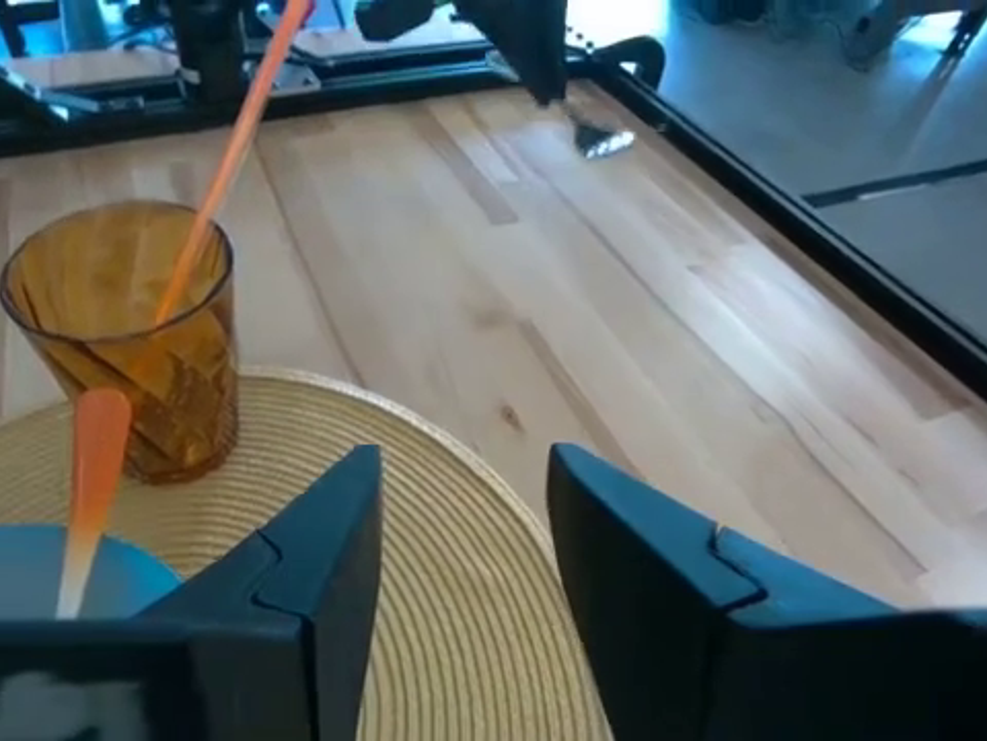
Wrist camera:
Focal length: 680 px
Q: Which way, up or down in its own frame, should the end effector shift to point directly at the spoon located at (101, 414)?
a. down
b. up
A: a.
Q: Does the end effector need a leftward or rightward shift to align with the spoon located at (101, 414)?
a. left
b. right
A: a.
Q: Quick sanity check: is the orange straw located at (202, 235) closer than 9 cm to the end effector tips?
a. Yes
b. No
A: b.
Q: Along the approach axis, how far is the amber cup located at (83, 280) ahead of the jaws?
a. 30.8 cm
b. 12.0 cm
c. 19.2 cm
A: c.
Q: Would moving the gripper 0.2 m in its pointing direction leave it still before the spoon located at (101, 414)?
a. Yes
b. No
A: b.
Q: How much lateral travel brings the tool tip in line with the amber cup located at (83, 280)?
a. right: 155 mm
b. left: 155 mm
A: b.
